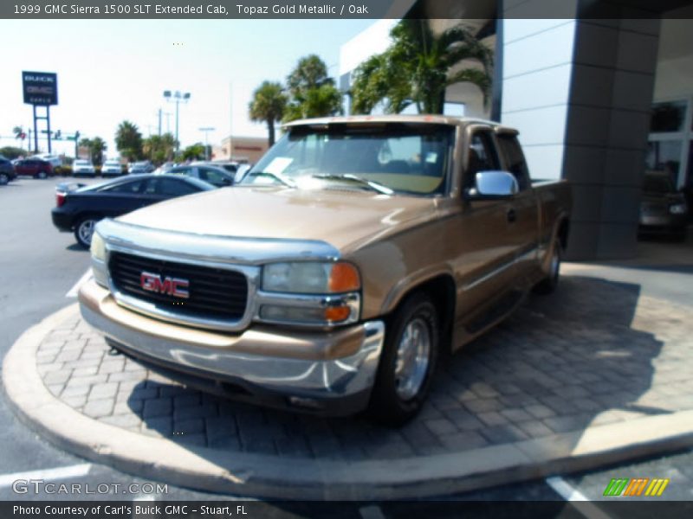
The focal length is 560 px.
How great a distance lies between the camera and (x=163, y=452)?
10.2 ft

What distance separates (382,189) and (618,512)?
7.72 feet

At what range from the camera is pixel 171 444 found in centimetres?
321

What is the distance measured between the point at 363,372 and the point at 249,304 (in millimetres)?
674

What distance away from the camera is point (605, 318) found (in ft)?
19.6

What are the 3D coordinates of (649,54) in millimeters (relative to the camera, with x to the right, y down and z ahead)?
(5092, -3460, 9336)

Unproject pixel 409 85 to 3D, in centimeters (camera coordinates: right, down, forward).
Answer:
(150, -416, 1323)

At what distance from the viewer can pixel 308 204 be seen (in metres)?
3.55

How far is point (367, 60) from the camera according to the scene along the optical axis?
14.4 metres

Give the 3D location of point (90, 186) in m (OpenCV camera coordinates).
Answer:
(-4.99, -1.43, 10.81)

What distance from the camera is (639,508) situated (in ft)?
9.45

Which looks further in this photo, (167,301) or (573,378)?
(573,378)

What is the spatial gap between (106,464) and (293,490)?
3.61 feet

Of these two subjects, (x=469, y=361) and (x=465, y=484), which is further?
(x=469, y=361)

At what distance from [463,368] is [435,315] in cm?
109

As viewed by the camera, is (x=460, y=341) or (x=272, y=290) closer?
(x=272, y=290)

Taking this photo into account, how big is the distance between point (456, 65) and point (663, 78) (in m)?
6.79

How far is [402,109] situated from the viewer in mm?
13727

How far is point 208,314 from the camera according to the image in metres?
2.97

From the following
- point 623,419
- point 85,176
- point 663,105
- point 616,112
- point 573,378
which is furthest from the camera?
point 85,176

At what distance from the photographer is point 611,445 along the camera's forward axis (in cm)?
331

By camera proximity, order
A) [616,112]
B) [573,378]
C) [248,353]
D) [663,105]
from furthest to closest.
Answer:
[663,105] → [616,112] → [573,378] → [248,353]

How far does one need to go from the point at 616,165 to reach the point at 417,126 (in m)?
6.67
